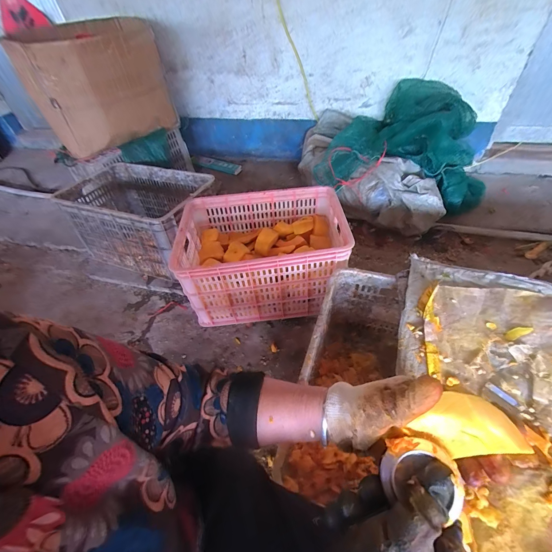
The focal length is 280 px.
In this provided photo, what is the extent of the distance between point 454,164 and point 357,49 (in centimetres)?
63.1

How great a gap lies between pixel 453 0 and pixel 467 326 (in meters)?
1.136

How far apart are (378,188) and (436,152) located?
29.5 cm

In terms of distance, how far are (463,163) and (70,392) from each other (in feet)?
4.908

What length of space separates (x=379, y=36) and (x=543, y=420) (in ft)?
4.400

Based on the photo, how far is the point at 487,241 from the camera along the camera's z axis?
3.870 ft

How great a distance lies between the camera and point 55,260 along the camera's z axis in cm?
130.6

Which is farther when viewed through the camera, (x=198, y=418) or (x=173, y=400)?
(x=198, y=418)

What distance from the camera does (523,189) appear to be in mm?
1287

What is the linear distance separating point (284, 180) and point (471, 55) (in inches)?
36.83

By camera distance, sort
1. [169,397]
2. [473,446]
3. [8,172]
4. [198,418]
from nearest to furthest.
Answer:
[473,446]
[169,397]
[198,418]
[8,172]

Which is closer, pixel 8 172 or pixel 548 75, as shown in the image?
pixel 548 75

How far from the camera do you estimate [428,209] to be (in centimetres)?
111.8

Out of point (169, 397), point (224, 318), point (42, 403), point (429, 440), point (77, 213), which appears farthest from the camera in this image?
point (77, 213)

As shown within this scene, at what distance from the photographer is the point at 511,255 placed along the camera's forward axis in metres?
1.129

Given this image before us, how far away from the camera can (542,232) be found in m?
1.169

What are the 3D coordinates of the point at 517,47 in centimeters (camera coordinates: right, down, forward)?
(89.8, -84.8, 103.1)

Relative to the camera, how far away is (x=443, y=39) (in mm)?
1044

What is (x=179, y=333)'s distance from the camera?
1.008 meters

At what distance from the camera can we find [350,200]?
3.985 feet

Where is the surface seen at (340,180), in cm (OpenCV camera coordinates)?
(27.8, -41.0, 119.7)

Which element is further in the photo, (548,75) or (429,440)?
(548,75)

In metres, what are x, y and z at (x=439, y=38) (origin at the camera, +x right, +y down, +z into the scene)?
(0.614, -0.890, 1.042)
